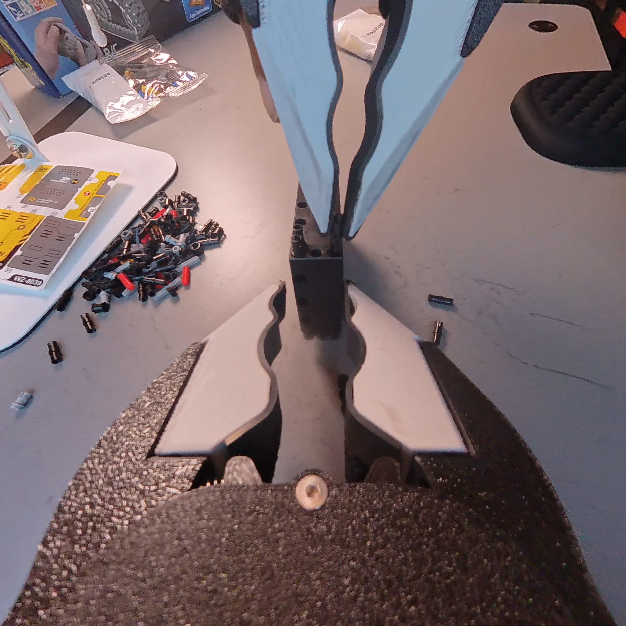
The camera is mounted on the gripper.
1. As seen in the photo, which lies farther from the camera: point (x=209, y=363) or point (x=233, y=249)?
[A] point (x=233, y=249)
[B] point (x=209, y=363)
A
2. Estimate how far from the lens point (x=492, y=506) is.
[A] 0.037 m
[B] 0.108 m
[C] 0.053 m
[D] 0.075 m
C
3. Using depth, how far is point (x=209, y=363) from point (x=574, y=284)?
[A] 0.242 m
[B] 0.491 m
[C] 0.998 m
A
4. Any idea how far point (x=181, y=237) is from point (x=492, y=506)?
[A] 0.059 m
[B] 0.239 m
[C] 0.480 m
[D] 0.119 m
B
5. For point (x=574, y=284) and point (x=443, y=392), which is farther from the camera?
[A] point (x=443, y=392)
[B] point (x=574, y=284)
B
